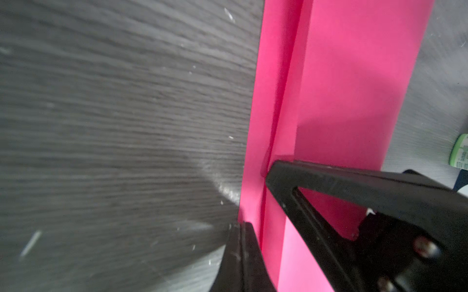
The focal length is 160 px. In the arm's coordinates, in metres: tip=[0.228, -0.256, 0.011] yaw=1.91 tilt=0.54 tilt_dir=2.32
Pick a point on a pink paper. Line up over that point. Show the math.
Pink paper: pixel (354, 88)
Going straight down, the gripper lands at: (237, 233)
Offset right in the picture ≈ 0.071 m
Offset up in the picture ≈ 0.076 m
Picture right, in the arm's axes = (cos(yaw), sin(yaw)) = (cos(1.91), sin(1.91)) = (-0.333, 0.943)
Picture up, in the arm's axes = (-sin(yaw), cos(yaw)) = (-0.943, -0.333)
Move = offset right * picture right + offset up * picture up = 0.071 * (-0.333, 0.943) + 0.076 * (-0.943, -0.333) = (-0.095, 0.042) m
New position = tip + move = (0.228, -0.256) + (-0.095, 0.042) = (0.133, -0.214) m
Distance to move = sqrt((-0.095)^2 + 0.042^2) = 0.104 m
Already lined up (within 0.02 m)? 0.104 >= 0.02, so no
